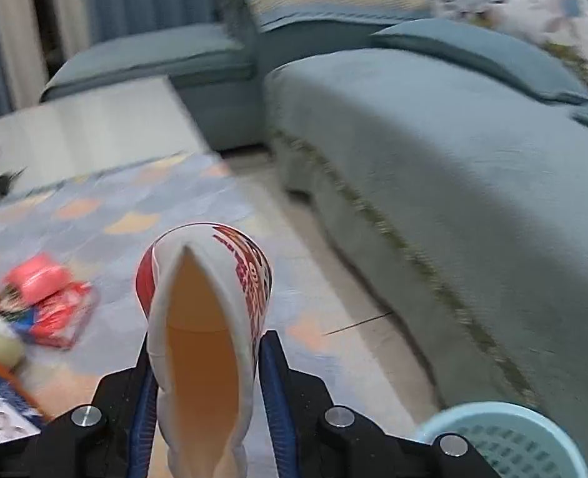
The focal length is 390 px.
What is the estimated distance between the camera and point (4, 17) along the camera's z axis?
138.4 centimetres

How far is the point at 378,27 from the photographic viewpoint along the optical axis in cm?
105.6

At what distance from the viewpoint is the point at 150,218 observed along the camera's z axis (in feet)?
1.264

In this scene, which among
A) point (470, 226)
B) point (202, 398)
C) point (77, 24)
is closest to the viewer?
point (202, 398)

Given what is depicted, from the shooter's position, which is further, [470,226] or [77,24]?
[77,24]

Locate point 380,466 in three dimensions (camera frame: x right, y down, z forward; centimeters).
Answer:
(1.9, 4.4, 6.6)

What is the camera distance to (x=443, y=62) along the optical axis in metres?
0.845

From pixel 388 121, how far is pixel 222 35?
3.460ft

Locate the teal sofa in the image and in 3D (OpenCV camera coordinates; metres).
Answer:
[497, 222], at (0.262, -0.023, 0.443)

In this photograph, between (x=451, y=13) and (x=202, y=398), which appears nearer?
(x=202, y=398)

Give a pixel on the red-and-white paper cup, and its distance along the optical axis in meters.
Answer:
(207,351), 0.092 meters

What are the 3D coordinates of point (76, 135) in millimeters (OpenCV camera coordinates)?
(-408, -206, 637)

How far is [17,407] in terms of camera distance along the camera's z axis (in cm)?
15.4

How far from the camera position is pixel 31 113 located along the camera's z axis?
2.754 feet

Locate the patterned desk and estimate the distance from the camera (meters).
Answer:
[115,234], 0.365 meters

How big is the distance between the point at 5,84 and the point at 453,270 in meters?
2.284

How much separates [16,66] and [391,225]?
6.930 ft

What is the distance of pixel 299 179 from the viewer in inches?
42.42

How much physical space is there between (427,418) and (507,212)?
38.4 cm

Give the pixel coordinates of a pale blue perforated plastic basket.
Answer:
(520, 463)

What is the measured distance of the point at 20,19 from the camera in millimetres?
1449
